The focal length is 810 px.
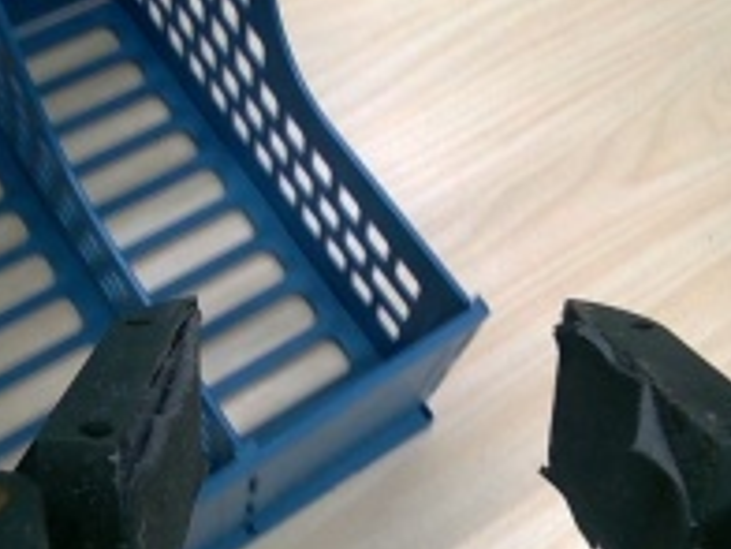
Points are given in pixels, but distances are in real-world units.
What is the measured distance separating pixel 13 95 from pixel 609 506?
0.795 feet

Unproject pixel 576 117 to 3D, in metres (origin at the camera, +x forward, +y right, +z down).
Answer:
(0.411, 0.103, -0.076)

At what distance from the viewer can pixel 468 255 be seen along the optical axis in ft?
1.197

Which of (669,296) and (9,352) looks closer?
(9,352)

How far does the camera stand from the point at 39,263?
33.2 centimetres

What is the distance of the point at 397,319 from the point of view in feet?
1.012

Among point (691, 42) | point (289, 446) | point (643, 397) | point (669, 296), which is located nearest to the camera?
point (643, 397)

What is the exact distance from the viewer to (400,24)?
42.4 centimetres

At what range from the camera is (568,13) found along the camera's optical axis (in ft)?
1.458

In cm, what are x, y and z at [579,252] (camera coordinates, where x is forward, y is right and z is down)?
(37.4, 9.6, -0.9)

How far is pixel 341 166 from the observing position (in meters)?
0.283

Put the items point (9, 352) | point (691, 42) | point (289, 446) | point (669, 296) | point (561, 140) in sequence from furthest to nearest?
point (691, 42) > point (561, 140) > point (669, 296) > point (9, 352) > point (289, 446)

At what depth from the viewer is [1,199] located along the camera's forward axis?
1.126 ft

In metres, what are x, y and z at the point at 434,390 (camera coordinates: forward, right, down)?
(0.314, 0.026, 0.045)

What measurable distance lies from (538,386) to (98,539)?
0.286 m

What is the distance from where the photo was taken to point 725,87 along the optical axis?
43.6cm

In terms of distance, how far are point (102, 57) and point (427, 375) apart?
0.753 feet

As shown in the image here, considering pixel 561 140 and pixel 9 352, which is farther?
pixel 561 140

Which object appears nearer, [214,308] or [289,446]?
[289,446]

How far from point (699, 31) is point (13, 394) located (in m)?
0.389

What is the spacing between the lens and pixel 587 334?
0.100 meters

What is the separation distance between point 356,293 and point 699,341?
0.509 ft

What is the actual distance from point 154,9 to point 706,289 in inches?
10.95
